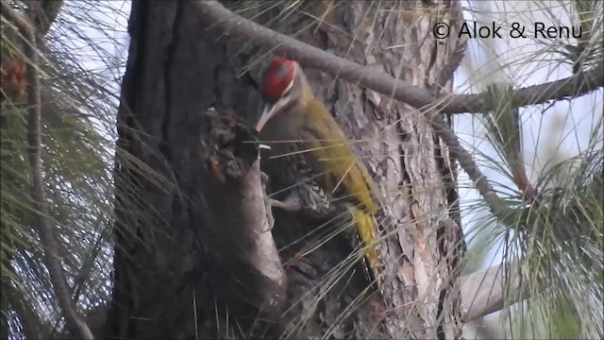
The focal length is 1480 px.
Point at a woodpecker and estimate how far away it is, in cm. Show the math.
Pixel: (312, 155)
Edges: (265, 70), (378, 278)
Size in the image = √((378 - 265)² + (278 - 70)²) = 237 px
Real size ≈ 27.6 cm
Distance from the camera = focal length × real size / size in the image = 1480 × 27.6 / 237 = 172.4 cm
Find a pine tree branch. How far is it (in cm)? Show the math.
Pixel: (240, 216)
Edges: (215, 110), (262, 316)
Size in the image = √((262 - 215)² + (316 - 110)²) = 211 px
Real size ≈ 21.3 cm
Distance from the camera = focal length × real size / size in the image = 1480 × 21.3 / 211 = 149.4 cm
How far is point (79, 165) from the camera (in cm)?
154.3
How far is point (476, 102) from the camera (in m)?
1.488
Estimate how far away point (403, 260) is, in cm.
170.5
